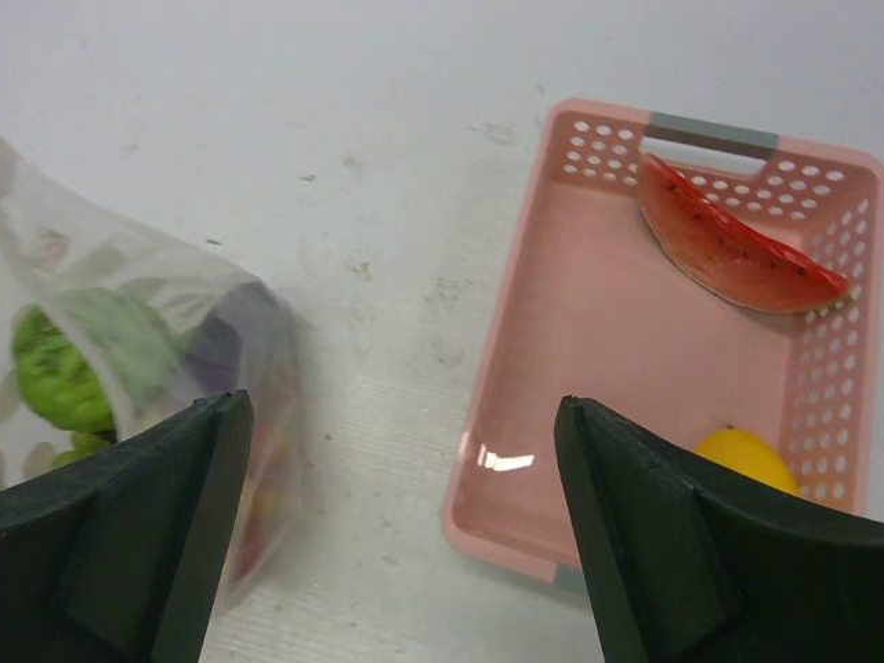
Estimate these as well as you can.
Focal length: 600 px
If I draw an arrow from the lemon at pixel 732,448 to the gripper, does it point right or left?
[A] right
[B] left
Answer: B
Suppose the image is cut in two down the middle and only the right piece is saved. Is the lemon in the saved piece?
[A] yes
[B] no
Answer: A
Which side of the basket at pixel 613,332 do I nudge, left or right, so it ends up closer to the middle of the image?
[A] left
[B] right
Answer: B
